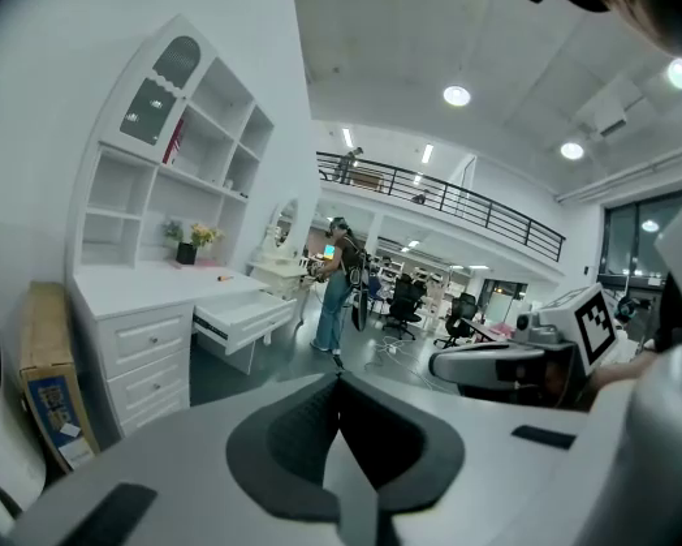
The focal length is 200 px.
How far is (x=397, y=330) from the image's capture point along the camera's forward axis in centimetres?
382.6

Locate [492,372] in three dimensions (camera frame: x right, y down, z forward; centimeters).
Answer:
(12.7, 8.1, 12.9)

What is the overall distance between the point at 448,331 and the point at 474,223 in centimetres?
272.8

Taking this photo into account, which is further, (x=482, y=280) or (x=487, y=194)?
(x=482, y=280)

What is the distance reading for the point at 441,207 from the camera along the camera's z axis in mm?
4483

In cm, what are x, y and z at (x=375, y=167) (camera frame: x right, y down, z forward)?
(91.2, -279.3, 482.9)

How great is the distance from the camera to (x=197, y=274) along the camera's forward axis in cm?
97.3

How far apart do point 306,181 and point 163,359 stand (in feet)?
8.244

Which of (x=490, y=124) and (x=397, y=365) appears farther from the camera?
(x=490, y=124)

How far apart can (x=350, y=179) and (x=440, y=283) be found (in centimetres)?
338.9

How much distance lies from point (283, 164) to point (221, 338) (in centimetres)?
185.9

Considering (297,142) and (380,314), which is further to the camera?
(380,314)

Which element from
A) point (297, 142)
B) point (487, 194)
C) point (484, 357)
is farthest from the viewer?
point (487, 194)

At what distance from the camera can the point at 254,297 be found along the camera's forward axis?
118.3 cm

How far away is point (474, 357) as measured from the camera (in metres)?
0.141

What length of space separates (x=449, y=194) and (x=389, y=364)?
4440mm

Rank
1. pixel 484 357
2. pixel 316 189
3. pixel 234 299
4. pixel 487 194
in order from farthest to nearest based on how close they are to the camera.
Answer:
pixel 487 194
pixel 316 189
pixel 234 299
pixel 484 357

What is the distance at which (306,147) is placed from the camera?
219.6cm

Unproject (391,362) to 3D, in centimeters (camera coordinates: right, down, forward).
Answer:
(66.4, 118.0, 239.3)

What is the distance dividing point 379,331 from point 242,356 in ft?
8.469

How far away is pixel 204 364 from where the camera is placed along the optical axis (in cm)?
125.7

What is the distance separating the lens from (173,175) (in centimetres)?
79.7

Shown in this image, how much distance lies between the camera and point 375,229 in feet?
15.374
